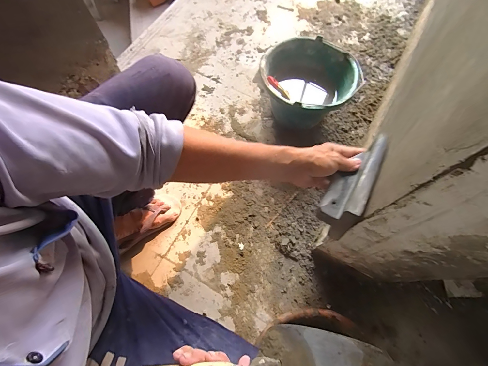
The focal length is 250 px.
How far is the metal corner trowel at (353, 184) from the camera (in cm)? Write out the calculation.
Endpoints: (386, 136), (319, 217)
Actual span ≈ 16.8 cm
Span in pixels = √((386 - 319)² + (217 - 136)²) = 105 px
Depth = focal length · actual span / span in pixels = 250 · 16.8 / 105 = 40.0 cm
